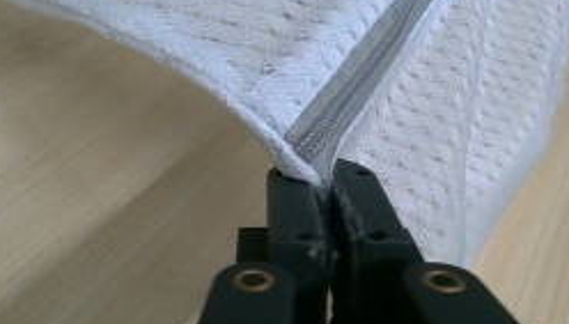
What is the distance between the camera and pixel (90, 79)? around 138 mm
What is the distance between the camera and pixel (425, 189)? around 160 mm
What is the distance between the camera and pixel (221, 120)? around 151 mm
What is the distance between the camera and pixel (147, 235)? around 129 mm
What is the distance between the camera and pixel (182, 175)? around 140 mm
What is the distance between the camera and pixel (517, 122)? around 201 mm
